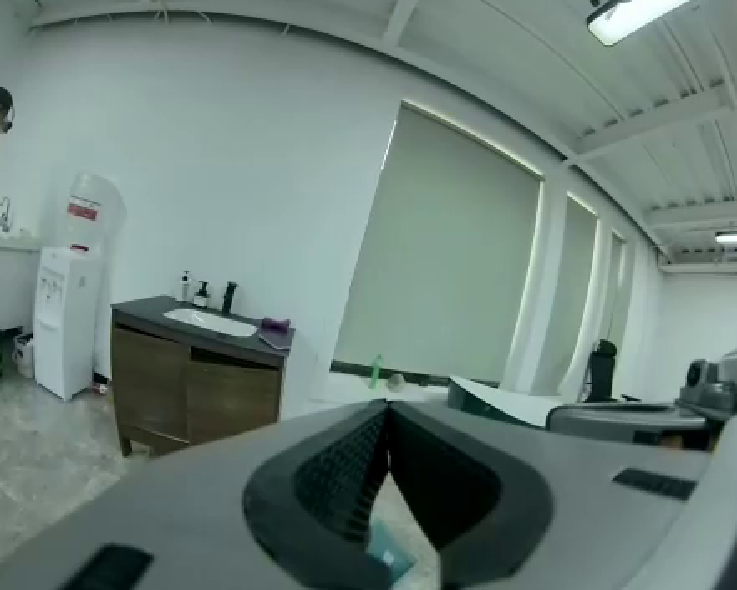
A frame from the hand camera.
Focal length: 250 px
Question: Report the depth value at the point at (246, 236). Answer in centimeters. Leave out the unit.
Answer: 139

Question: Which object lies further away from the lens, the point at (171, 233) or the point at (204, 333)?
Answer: point at (171, 233)

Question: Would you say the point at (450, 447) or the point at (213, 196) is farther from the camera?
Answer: point at (213, 196)

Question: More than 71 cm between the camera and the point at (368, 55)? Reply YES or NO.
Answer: YES

